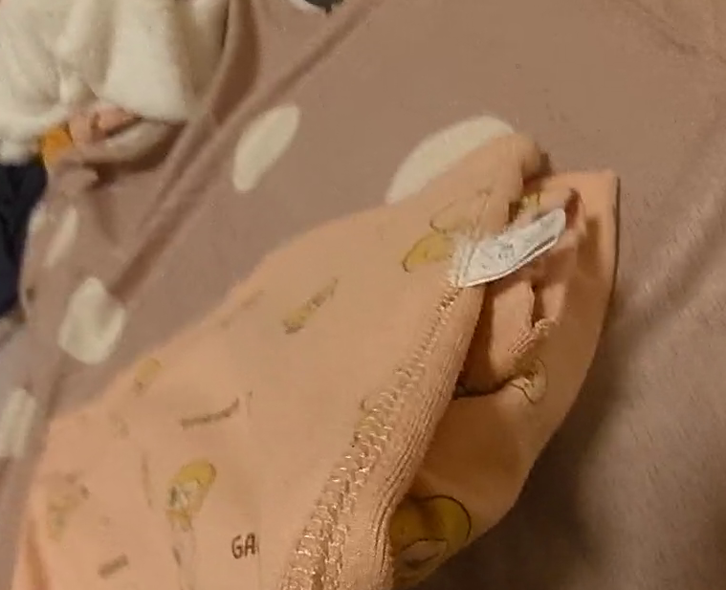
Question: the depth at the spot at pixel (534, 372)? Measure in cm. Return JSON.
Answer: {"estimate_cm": 12.6}

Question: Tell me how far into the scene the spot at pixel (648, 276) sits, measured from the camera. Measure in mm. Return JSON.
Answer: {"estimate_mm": 147}

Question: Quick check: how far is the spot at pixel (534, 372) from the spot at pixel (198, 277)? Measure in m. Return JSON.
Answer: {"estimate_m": 0.264}

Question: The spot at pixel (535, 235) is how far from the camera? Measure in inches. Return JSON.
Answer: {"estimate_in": 5.6}

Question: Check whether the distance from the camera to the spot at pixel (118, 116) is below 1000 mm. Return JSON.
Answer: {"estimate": true}

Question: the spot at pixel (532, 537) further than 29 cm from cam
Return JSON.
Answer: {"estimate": false}

